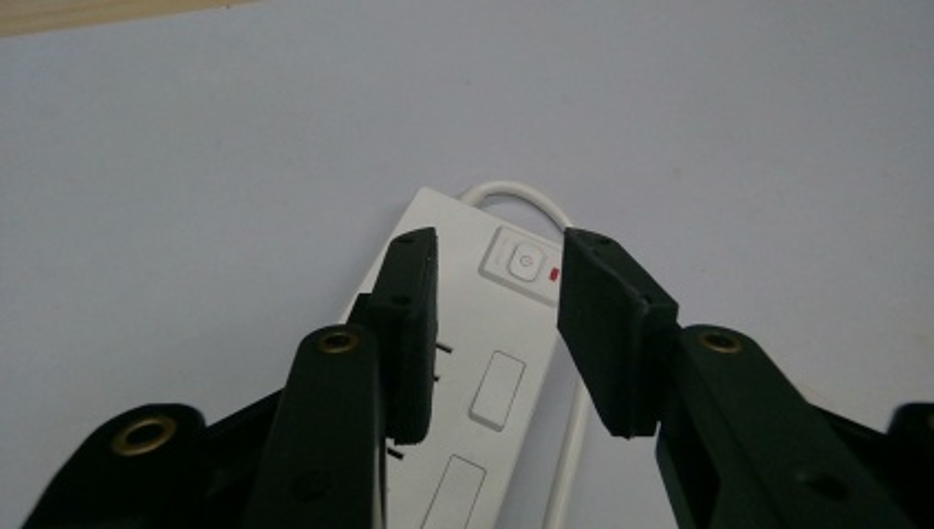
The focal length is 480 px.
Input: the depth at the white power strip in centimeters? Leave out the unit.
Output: 21.0
